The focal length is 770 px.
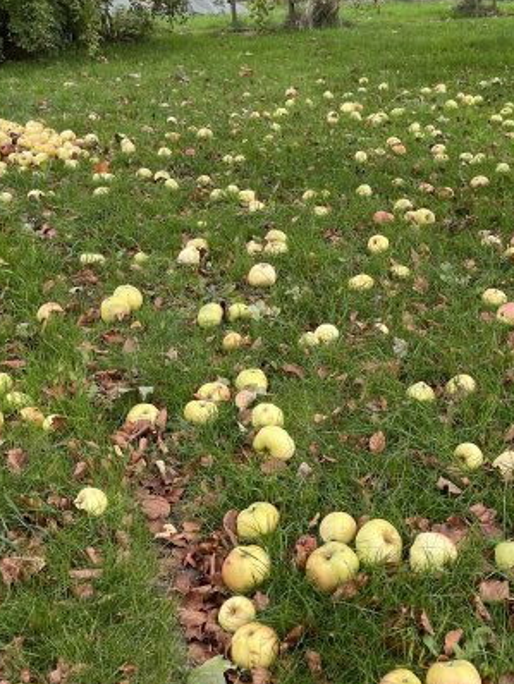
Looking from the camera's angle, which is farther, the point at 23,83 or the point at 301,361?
the point at 23,83

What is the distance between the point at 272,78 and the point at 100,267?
5523 millimetres

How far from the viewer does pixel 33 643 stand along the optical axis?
6.64ft

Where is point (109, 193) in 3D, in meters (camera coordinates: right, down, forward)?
(-0.95, -0.97, 4.97)

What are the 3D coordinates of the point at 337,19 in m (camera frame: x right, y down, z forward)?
(1.55, -6.20, 14.16)

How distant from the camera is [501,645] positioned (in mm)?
1857

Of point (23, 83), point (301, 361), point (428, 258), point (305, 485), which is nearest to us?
point (305, 485)

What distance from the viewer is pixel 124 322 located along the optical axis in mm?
3493

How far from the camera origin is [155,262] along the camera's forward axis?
4050mm

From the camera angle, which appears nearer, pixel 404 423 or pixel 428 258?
pixel 404 423

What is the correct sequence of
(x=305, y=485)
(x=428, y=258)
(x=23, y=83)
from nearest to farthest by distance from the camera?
(x=305, y=485) < (x=428, y=258) < (x=23, y=83)

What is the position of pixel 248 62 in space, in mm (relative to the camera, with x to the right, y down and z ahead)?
(-117, -3716, 9930)

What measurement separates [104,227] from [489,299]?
7.52 feet

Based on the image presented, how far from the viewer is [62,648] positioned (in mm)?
1980

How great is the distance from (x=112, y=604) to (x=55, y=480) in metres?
0.57

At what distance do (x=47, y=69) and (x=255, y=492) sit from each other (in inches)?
355

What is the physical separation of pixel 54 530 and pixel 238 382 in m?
0.84

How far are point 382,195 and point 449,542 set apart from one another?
3.00 m

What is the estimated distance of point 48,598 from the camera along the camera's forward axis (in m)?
2.14

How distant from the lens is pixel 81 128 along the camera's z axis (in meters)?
6.64

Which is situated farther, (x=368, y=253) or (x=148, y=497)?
(x=368, y=253)

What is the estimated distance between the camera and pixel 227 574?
213 centimetres

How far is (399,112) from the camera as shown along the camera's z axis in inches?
253
